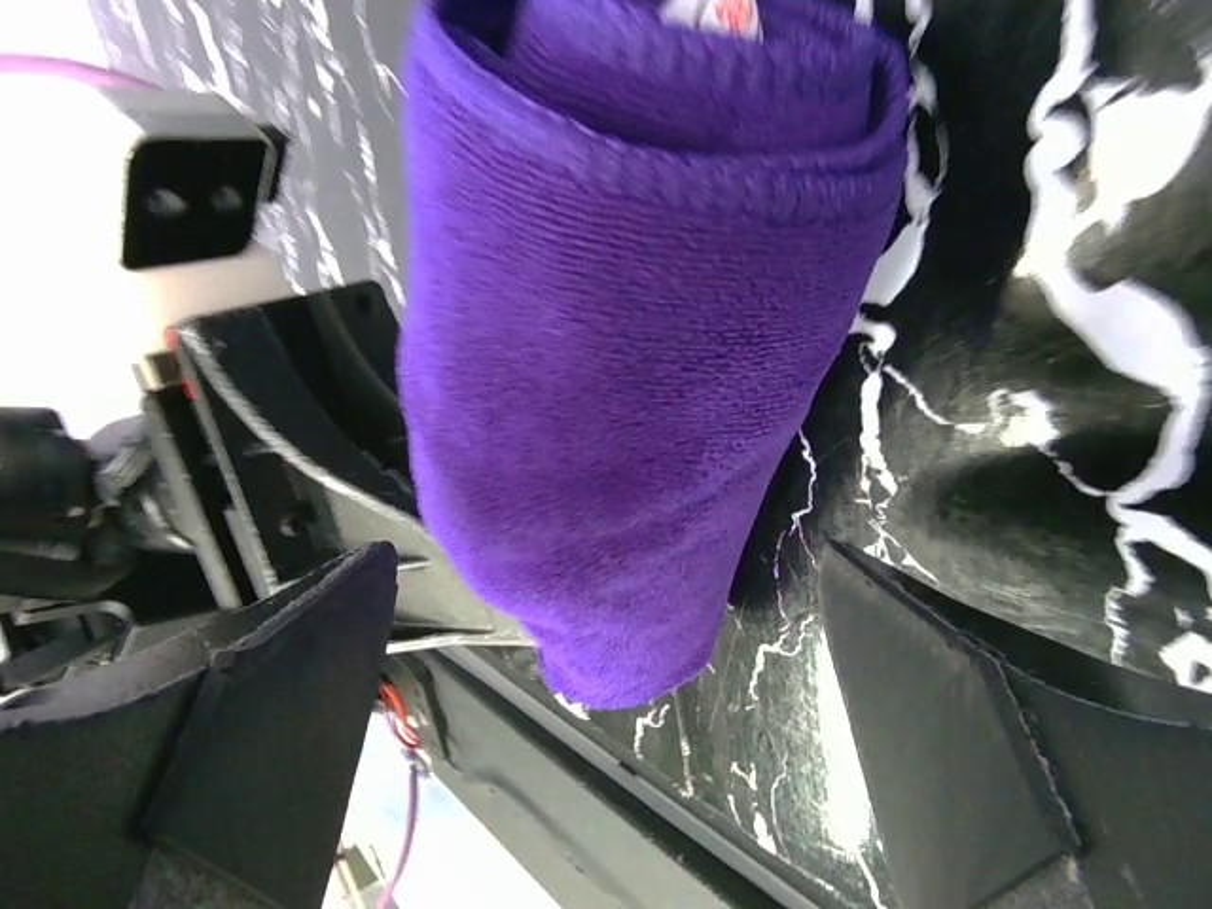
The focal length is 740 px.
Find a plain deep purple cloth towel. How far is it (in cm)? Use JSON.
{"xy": [654, 203], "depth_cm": 9.3}
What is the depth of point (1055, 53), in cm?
10.7
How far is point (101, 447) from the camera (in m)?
0.261
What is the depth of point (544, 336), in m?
0.108
